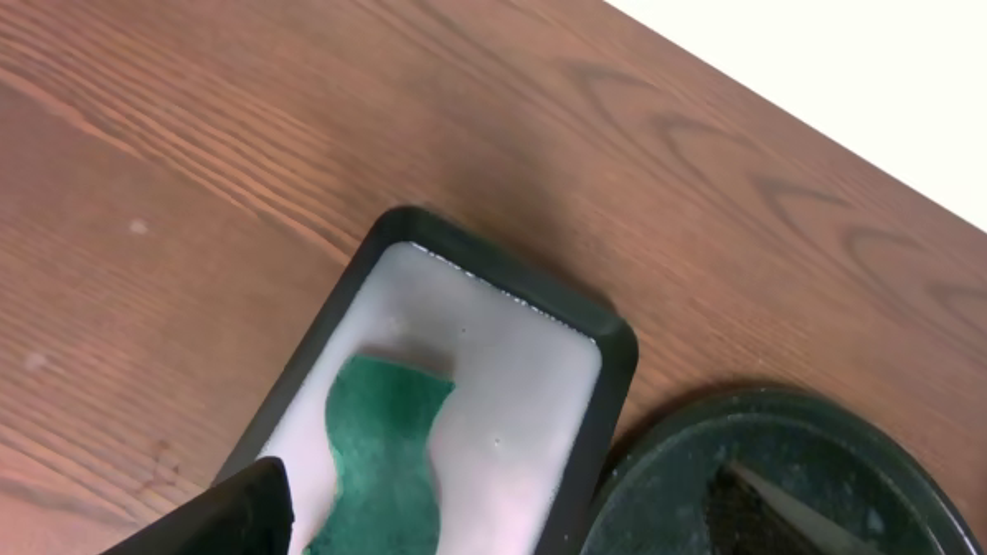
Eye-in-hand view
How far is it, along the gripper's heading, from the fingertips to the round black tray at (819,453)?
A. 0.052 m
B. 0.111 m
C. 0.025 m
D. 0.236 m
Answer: D. 0.236 m
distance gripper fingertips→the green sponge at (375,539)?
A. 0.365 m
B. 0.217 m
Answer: B. 0.217 m
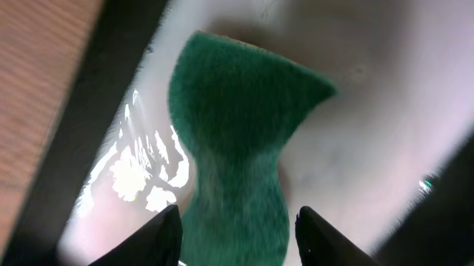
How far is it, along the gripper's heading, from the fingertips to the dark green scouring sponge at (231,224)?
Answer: 0.012 m
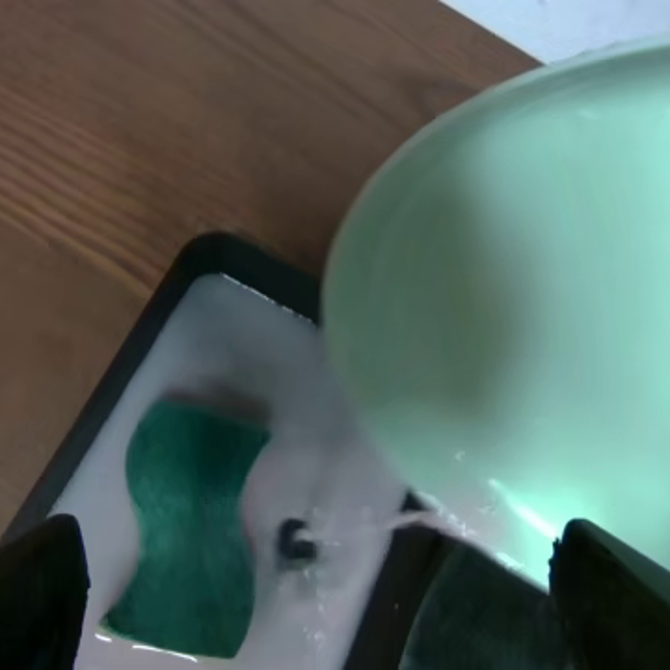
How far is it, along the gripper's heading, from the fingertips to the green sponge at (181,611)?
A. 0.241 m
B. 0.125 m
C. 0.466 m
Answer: B. 0.125 m
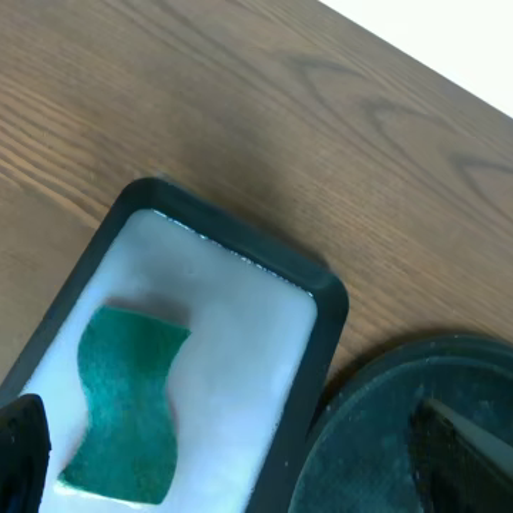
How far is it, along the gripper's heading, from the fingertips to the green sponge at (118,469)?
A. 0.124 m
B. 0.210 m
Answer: A. 0.124 m
